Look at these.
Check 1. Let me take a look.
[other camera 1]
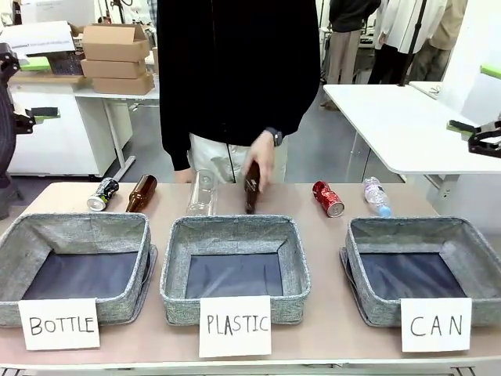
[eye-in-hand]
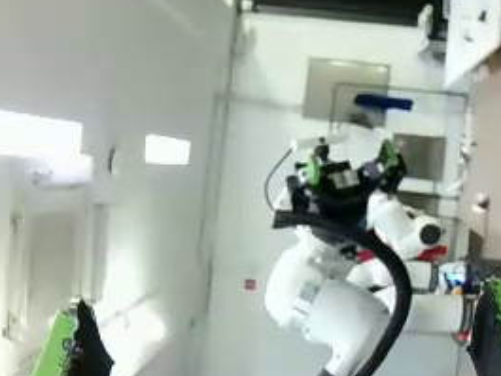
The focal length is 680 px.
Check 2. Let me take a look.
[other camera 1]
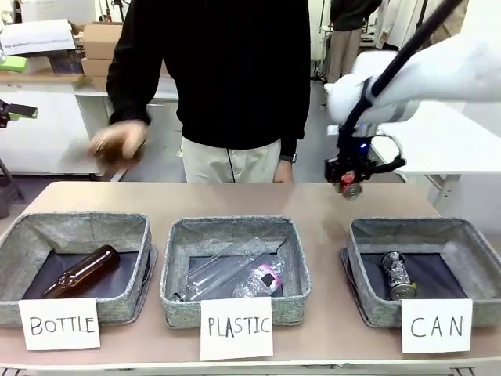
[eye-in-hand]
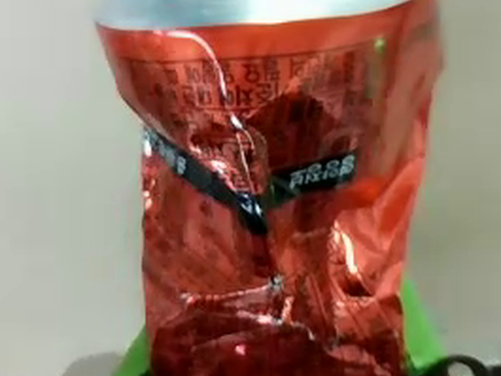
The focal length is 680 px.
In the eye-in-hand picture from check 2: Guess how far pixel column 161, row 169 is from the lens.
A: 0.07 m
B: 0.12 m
B
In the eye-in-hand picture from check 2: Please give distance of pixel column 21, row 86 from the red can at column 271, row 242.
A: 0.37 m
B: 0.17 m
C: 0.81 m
B
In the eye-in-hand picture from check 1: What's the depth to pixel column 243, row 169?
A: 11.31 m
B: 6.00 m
B
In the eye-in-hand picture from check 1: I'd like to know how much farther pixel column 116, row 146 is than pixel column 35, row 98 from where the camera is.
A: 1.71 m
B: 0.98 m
B
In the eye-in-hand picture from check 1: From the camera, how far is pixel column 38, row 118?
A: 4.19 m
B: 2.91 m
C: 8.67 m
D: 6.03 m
B
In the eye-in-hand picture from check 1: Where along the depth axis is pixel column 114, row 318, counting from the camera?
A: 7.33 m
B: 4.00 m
B
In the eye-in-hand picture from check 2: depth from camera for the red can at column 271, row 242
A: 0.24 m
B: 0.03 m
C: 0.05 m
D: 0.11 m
D
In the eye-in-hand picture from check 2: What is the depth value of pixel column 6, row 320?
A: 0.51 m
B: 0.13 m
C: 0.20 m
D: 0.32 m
D
